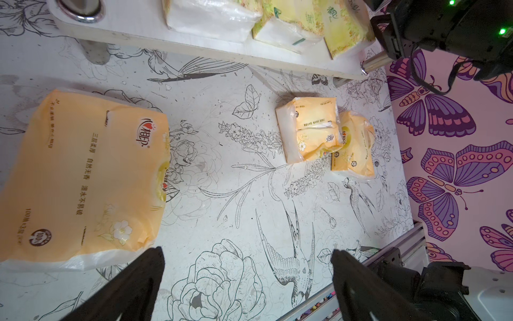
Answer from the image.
Q1. how far forward must the claw go to be level with the pale yellow tissue pack located at 82,196
No need to be exact.
A1. about 5 centimetres

Q2. What's the lateral misalignment of the pale yellow tissue pack located at 82,196 relative to the jaws? No need to be exact.
A2. 13 centimetres to the left

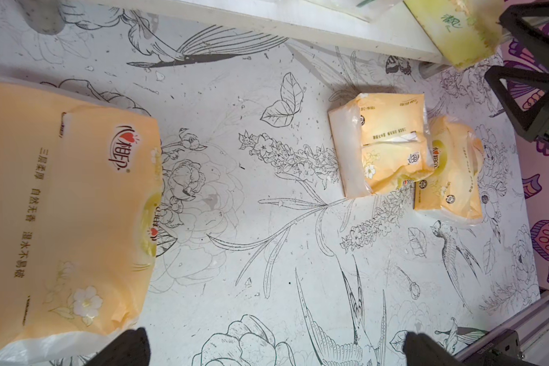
Q3. how far forward must the claw go to be level with the pale yellow tissue pack located at 28,246
No need to be exact.
A3. about 5 centimetres

Q4. What's the lateral misalignment of the pale yellow tissue pack located at 28,246 relative to the jaws? No need to be exact.
A4. 13 centimetres to the left

